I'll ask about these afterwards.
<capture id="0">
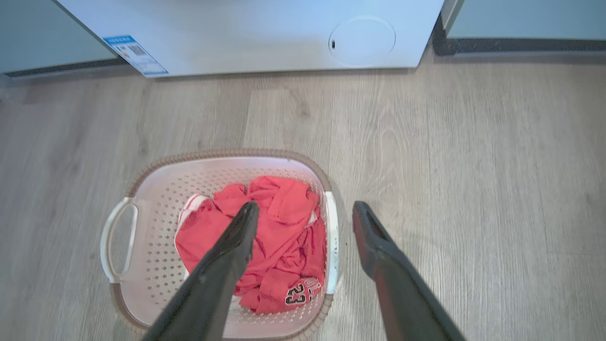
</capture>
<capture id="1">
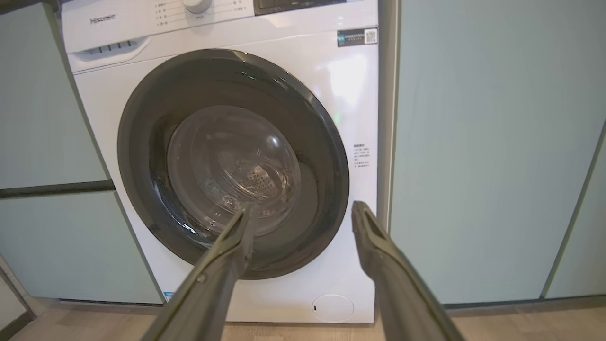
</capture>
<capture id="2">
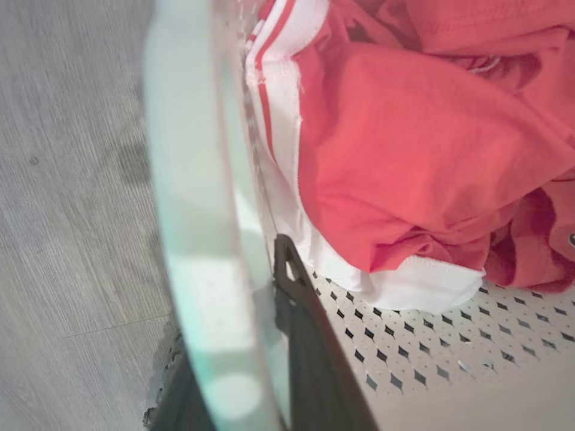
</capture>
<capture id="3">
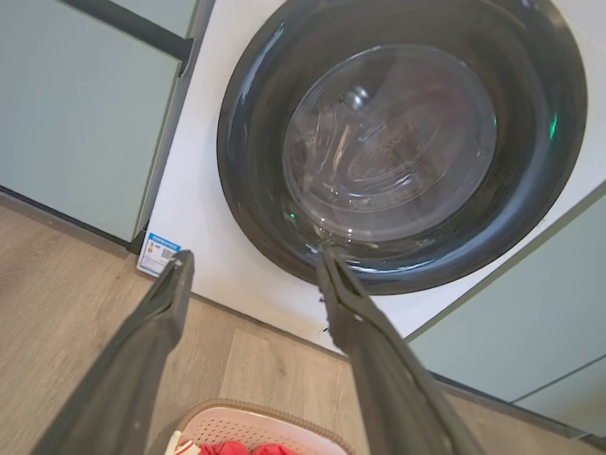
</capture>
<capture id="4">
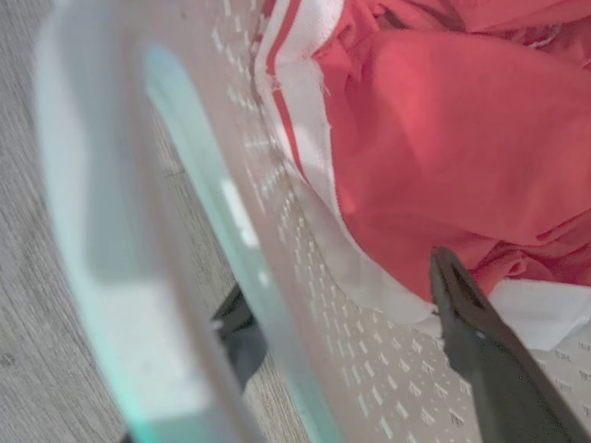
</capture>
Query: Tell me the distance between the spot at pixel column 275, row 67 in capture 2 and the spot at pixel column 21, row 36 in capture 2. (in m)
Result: 0.376
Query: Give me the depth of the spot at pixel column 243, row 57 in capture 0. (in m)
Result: 0.448
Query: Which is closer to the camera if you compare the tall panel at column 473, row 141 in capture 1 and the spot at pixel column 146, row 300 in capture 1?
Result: tall panel at column 473, row 141 in capture 1
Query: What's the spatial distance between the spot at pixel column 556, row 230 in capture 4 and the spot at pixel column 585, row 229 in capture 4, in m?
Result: 0.019
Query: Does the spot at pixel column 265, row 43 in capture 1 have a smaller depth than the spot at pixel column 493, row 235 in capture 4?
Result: no
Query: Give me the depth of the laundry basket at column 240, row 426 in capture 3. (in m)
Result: 0.465
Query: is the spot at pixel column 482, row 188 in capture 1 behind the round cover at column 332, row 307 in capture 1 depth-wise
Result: no
